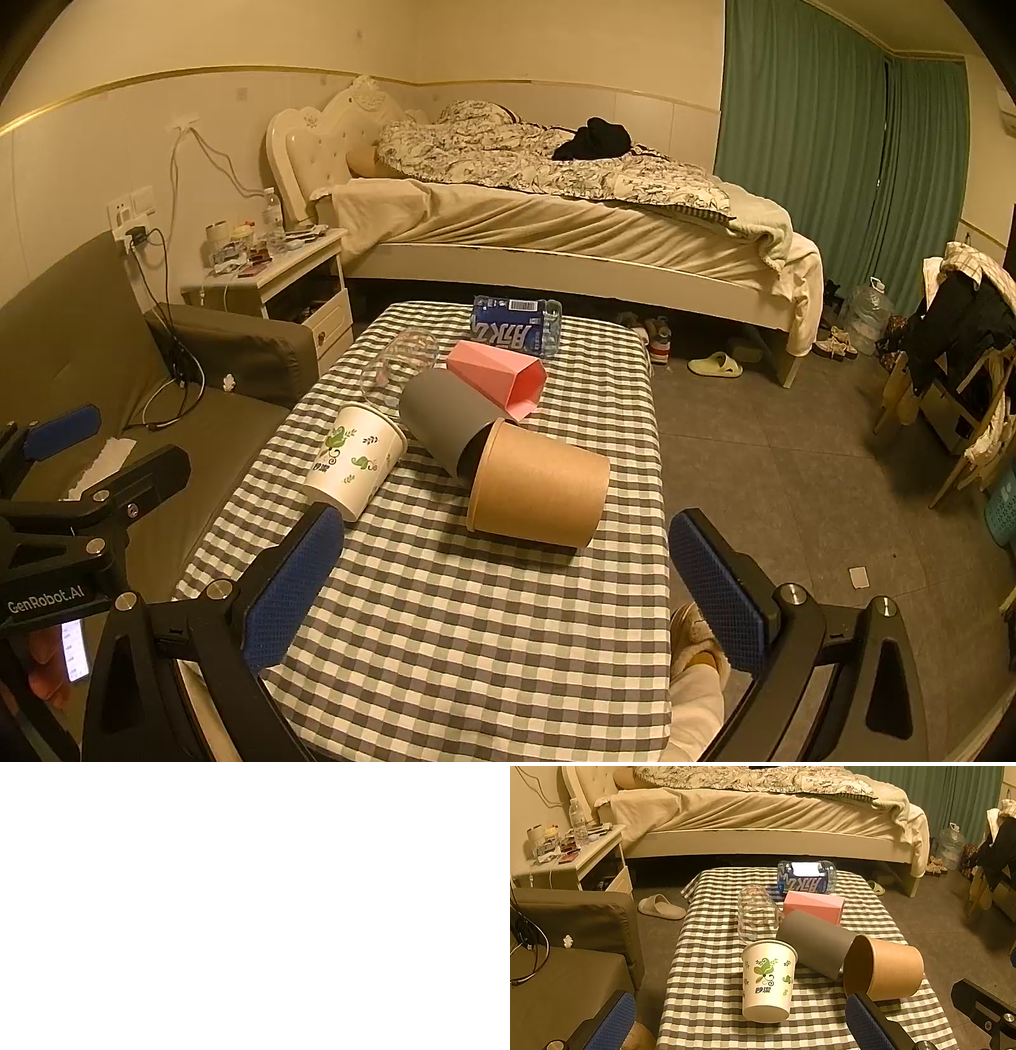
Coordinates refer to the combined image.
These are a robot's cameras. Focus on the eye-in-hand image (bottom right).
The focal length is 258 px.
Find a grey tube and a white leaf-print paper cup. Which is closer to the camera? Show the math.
Grey tube: pixel (814, 945), depth ≈ 32.6 cm
White leaf-print paper cup: pixel (768, 981), depth ≈ 27.5 cm
Compare the depths: 27.5 < 32.6
Closer: white leaf-print paper cup
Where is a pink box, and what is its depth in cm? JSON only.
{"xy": [814, 907], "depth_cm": 39.6}
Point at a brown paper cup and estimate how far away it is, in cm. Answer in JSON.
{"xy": [885, 966], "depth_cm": 26.2}
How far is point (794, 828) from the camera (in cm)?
127.3
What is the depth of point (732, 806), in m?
1.208
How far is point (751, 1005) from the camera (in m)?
0.264
